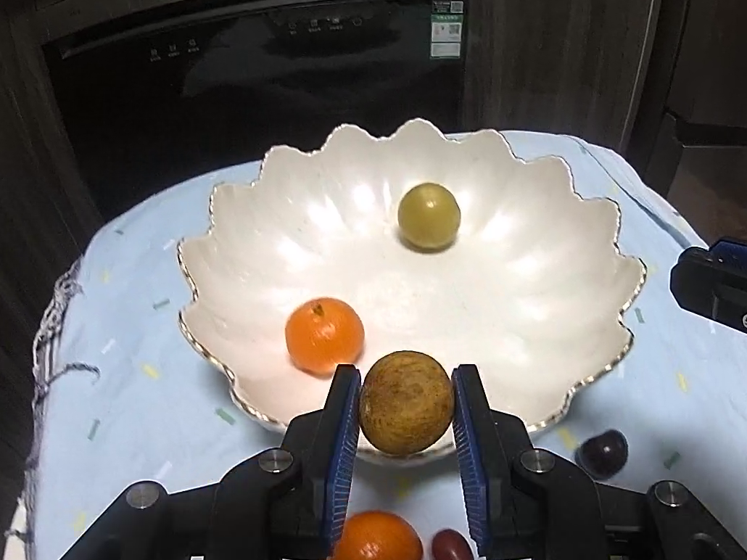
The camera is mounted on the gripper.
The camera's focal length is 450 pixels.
the smooth green fruit at (427, 215) how wide

46 mm

depth of the glossy scalloped white bowl at (556, 279)

Approximately 299 mm.

